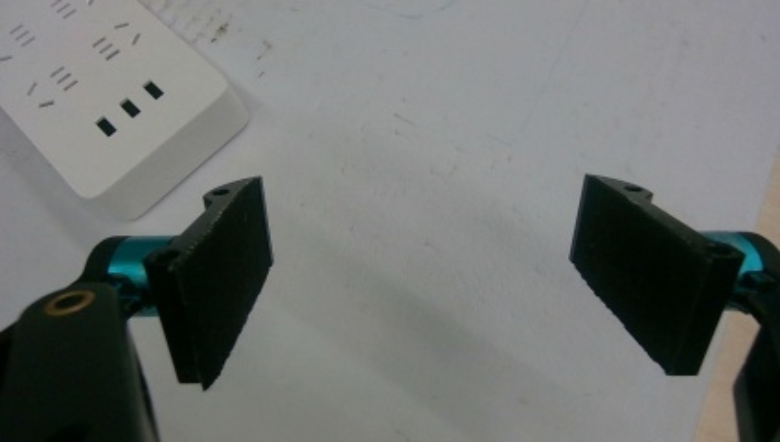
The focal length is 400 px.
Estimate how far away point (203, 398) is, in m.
0.173
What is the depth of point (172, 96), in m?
0.190
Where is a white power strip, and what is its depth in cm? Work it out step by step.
Position in the image: (113, 102)
Edge pixels: (31, 144), (165, 26)
Apparent size = sqrt((165 - 31)**2 + (144 - 26)**2) = 179 px
Actual size ~ 8.5 cm
Distance = focal length * actual size / apparent size = 400 * 8.5 / 179 = 19.0 cm
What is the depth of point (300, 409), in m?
0.169
